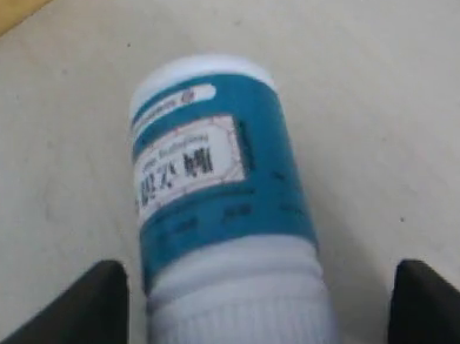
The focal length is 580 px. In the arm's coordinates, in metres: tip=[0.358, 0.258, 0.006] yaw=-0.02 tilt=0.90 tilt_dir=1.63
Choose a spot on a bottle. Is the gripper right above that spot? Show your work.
Bottle: pixel (245, 335)
Where the gripper would land: (261, 299)
Error right in the image ~ -0.001 m
Error up in the image ~ -0.012 m
Image right, in the arm's axes = (cos(yaw), sin(yaw)) = (cos(-0.02), sin(-0.02)) = (1.000, -0.020)
Image up, in the arm's axes = (-sin(yaw), cos(yaw)) = (0.020, 1.000)
Move = error right * image right + error up * image up = -0.001 * (1.000, -0.020) + (-0.012) * (0.020, 1.000) = (-0.001, -0.012) m
Goal = tip + move = (0.358, 0.258) + (-0.001, -0.012) = (0.357, 0.246) m
Distance to move = sqrt((-0.001)**2 + (-0.012)**2) = 0.012 m
Lined up (within 0.02 m)? 0.012 < 0.02, so yes
